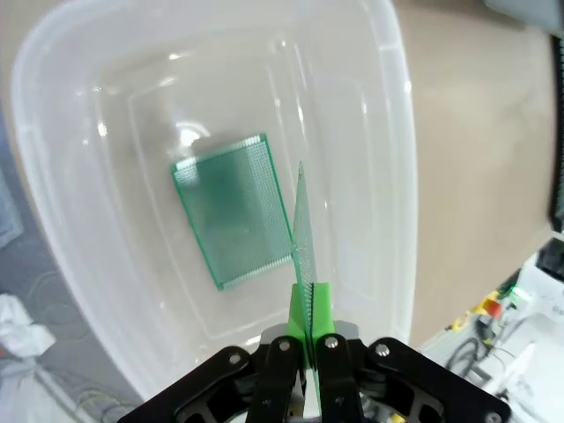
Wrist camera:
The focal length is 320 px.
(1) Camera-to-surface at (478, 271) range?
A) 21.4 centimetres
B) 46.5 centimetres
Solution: B)
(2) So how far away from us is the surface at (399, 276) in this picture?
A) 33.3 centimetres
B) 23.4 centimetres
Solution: B)
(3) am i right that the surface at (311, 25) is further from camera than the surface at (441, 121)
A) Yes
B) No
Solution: B)
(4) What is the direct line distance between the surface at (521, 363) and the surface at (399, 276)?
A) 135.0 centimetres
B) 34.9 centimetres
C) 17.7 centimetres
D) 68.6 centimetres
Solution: A)
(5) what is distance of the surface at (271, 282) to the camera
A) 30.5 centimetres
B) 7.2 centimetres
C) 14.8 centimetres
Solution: A)
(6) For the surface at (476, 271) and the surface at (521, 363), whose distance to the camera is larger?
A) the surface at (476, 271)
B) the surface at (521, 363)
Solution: B)
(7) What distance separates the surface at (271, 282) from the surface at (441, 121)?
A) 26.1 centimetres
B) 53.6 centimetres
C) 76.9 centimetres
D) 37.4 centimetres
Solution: A)
